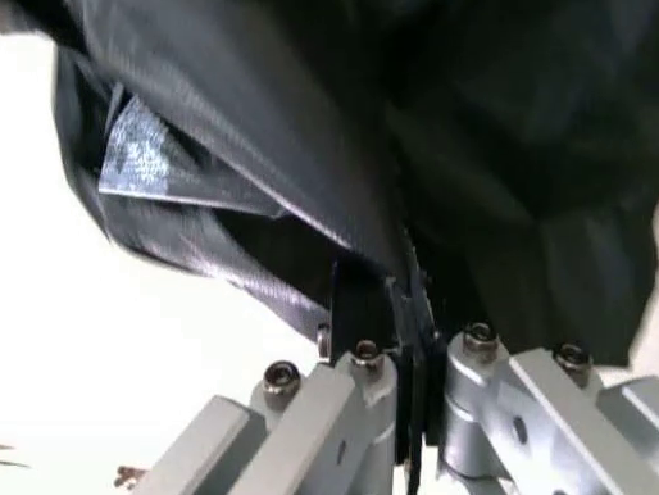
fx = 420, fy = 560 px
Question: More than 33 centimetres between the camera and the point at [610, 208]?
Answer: nope

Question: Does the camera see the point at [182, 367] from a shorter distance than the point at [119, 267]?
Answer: nope

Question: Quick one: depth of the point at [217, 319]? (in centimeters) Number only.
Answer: 40.0

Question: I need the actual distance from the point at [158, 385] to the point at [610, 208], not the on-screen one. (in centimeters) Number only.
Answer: 44.7

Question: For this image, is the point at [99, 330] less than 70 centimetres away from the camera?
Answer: yep

